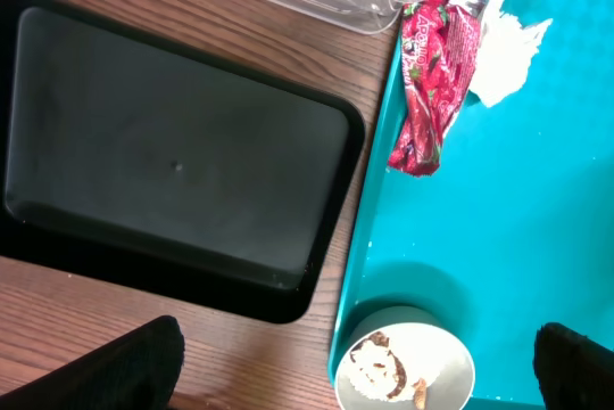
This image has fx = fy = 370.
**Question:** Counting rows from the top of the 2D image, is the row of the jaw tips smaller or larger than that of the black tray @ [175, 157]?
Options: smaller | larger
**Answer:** larger

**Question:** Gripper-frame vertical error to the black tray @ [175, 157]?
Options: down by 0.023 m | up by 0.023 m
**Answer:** down by 0.023 m

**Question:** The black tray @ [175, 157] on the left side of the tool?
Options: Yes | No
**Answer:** Yes

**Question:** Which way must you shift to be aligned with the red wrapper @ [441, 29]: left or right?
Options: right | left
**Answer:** right

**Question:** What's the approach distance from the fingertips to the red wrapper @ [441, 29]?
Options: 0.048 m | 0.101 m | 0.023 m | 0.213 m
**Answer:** 0.213 m

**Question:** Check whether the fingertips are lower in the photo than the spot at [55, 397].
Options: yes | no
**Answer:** no

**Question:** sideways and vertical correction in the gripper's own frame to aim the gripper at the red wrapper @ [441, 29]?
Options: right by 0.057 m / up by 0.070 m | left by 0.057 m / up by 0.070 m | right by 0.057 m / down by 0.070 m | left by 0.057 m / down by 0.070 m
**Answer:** right by 0.057 m / up by 0.070 m

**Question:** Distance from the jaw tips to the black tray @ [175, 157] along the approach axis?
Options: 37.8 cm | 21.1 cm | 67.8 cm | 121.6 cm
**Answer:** 21.1 cm

